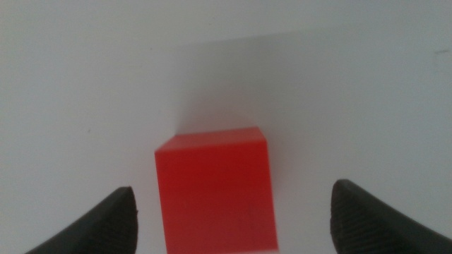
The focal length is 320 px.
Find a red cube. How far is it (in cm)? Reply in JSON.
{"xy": [212, 163], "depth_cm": 14.4}
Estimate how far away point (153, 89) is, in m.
0.184
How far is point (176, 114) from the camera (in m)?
0.185
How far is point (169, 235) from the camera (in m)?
0.148
